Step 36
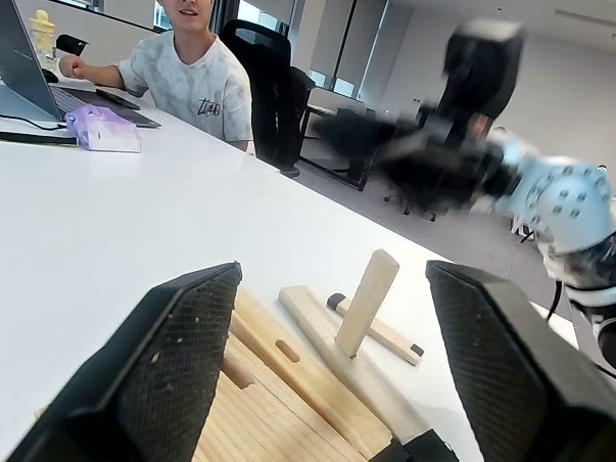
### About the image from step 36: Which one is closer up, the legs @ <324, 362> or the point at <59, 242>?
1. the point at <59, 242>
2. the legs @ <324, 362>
2.

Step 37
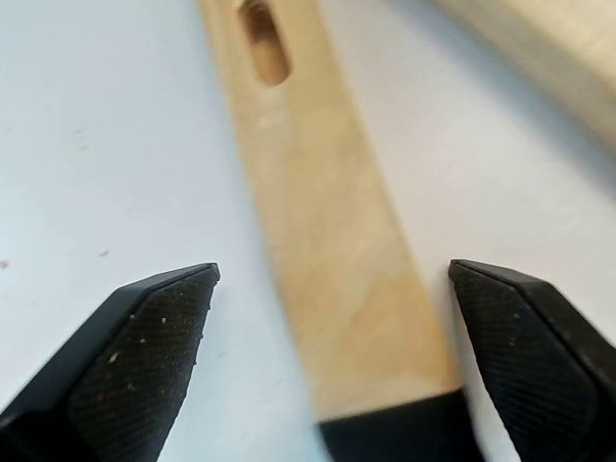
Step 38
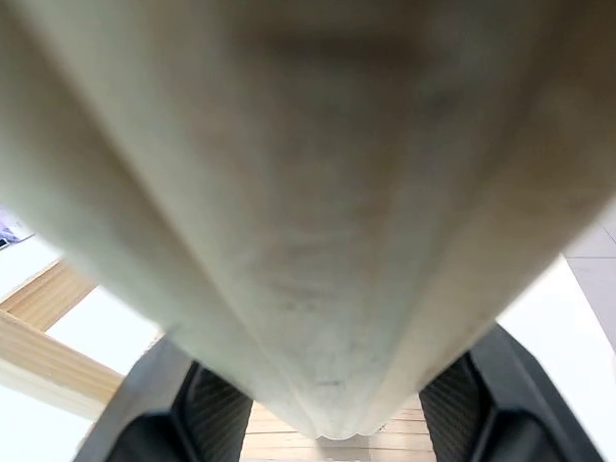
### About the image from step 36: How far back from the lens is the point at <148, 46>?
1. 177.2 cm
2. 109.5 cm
2.

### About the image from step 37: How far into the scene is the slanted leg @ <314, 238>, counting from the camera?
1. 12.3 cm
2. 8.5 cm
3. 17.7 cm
2.

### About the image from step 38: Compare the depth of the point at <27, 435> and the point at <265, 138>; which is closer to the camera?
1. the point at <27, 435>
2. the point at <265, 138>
2.

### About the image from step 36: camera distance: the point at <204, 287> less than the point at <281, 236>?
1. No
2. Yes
2.

